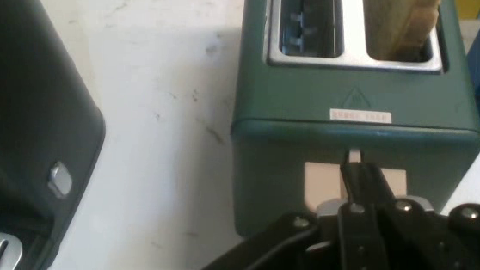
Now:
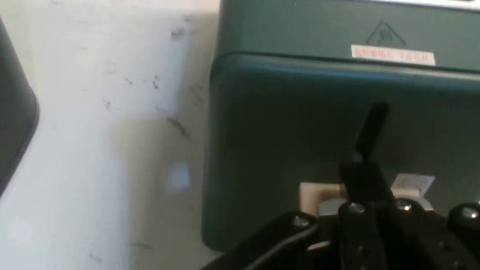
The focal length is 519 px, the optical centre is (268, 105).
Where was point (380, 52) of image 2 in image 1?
[351, 114]
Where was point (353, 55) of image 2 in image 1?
[331, 117]
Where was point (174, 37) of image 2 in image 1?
[208, 53]
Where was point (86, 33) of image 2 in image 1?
[136, 54]
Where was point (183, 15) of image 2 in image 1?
[215, 32]
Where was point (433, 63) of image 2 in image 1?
[390, 121]
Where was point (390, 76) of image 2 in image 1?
[358, 133]
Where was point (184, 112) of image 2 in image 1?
[219, 121]
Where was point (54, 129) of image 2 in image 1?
[117, 140]
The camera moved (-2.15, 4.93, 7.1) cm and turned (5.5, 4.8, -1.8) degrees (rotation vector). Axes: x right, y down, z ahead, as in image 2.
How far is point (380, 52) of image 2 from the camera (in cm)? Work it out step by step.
In image 1: (351, 114)
Lens distortion: small
Corrected for the turn = (351, 114) rotated by (-5.5, -4.8, 1.8) degrees = (306, 166)
Parallax in y = 166 − 52 = 114 px
Pixels from centre = 166 − 105 = 61 px
Depth = (focal length × move down − pixels from centre × move ahead) / parallax = (519 × 4.93 − 61 × 7.1) / 114 = (2558.67 − 433.1) / 114 = 2125.57 / 114 = 18.6 cm
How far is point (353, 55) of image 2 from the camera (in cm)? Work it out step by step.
In image 1: (331, 117)
Lens distortion: small
Corrected for the turn = (331, 117) rotated by (-5.5, -4.8, 1.8) degrees = (286, 168)
Parallax in y = 168 − 55 = 113 px
Pixels from centre = 168 − 105 = 63 px
Depth = (focal length × move down − pixels from centre × move ahead) / parallax = (519 × 4.93 − 63 × 7.1) / 113 = (2558.67 − 447.3) / 113 = 2111.37 / 113 = 18.7 cm
